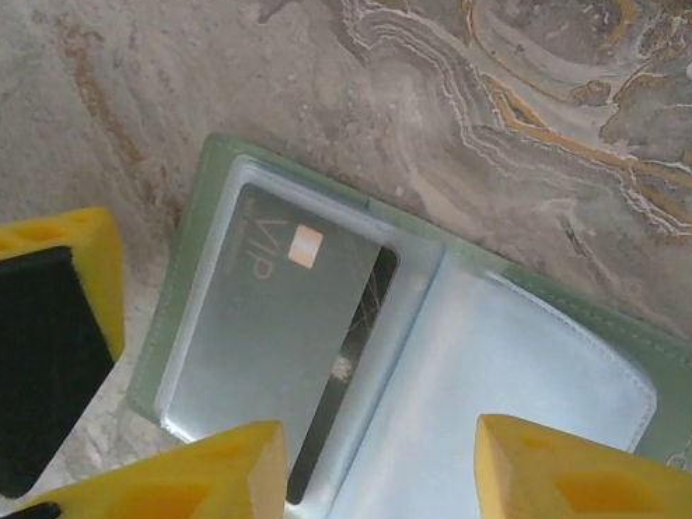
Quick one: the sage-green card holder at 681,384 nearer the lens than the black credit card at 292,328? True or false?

true

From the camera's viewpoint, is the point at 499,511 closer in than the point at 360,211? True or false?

true

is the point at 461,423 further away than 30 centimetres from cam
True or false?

false

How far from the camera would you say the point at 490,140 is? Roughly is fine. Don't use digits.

fifteen centimetres

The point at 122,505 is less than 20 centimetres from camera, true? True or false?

true

